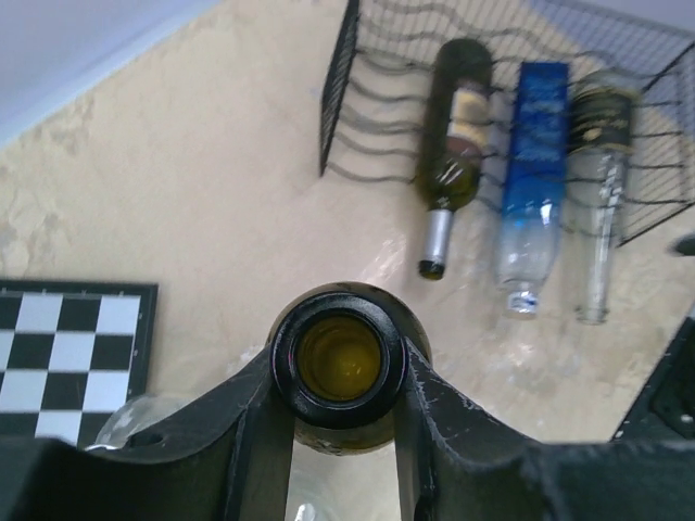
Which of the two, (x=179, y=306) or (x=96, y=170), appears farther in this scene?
(x=96, y=170)

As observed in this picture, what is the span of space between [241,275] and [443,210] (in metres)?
0.23

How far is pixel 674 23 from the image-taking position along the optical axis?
0.57 meters

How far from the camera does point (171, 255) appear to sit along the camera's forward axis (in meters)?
0.50

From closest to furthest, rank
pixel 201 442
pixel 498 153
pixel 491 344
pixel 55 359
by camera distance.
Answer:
pixel 201 442 → pixel 55 359 → pixel 491 344 → pixel 498 153

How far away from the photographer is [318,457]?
9.0 centimetres

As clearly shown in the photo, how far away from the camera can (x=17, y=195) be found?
508 millimetres

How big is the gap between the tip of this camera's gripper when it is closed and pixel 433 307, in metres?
0.38

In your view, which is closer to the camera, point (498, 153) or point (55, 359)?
point (55, 359)

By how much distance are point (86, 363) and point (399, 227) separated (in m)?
0.35

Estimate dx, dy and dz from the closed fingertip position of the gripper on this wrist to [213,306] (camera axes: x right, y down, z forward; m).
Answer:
(-0.138, 0.023, 0.344)

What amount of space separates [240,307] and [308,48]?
13.65 inches

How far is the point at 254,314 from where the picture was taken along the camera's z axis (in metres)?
0.49

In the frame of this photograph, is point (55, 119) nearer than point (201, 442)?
No

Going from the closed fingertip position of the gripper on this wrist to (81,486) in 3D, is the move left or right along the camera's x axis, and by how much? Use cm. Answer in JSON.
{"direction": "left", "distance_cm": 1.8}

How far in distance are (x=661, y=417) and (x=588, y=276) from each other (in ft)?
0.58

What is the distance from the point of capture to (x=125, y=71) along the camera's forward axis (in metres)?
0.57

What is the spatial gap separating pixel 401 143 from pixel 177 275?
0.30m

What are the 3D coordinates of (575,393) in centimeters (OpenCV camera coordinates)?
(25.2, 14.7, 50.1)

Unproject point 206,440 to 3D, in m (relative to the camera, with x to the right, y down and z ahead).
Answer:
(-0.021, 0.027, 0.071)

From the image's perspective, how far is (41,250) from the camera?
1.617 ft

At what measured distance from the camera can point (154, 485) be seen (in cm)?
3.2

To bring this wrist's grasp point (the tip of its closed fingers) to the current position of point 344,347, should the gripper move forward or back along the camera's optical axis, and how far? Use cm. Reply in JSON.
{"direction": "back", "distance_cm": 4.5}

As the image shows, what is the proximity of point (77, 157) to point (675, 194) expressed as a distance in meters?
0.74

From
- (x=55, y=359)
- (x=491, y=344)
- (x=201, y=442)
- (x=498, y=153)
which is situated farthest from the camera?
(x=498, y=153)

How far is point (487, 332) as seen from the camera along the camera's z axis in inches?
20.16

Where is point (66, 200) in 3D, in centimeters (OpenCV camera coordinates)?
(-30.0, -6.4, 51.2)
